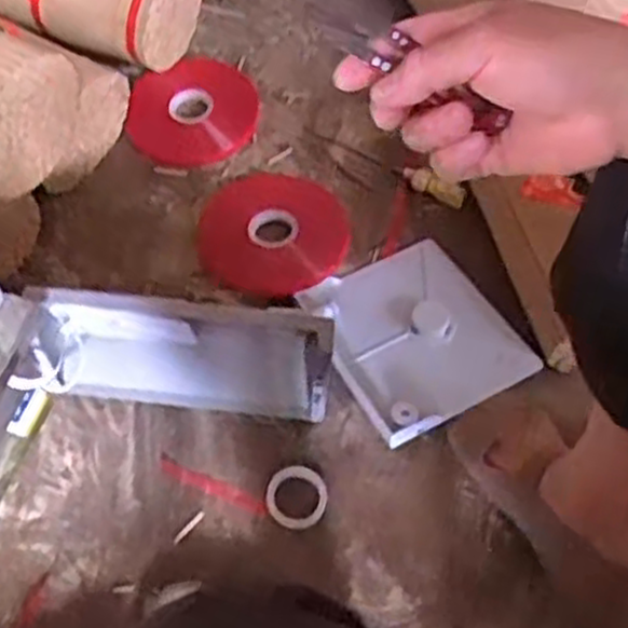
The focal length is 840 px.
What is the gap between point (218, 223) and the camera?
87.6cm

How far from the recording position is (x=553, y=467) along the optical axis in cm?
69.4

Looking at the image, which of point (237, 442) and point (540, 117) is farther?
point (237, 442)

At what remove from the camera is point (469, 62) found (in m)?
0.35

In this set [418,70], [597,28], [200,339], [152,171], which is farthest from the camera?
[152,171]

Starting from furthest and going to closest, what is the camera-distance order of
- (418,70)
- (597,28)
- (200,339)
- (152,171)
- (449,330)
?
(152,171) > (449,330) > (200,339) > (418,70) > (597,28)

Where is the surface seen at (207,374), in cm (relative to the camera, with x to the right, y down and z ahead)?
(-9.7, 5.5, 77.5)

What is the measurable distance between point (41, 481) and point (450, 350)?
1.298 feet

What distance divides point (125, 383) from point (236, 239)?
194mm

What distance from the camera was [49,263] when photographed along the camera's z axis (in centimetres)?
85.5

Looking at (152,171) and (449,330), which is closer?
(449,330)

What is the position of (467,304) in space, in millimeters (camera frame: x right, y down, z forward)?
(152, -10, 848)

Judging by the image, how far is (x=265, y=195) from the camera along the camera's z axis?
0.91m

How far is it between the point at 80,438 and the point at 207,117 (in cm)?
41.9

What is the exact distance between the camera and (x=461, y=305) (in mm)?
844

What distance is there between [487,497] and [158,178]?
48.1 centimetres

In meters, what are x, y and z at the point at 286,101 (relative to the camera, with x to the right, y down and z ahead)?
(-0.033, -0.259, 1.011)

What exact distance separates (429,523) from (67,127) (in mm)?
514

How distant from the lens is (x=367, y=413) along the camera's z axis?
0.79 m

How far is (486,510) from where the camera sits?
2.500 ft

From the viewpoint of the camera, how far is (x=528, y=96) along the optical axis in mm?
343

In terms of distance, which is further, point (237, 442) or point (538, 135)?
point (237, 442)

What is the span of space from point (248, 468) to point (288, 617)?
45.2 cm
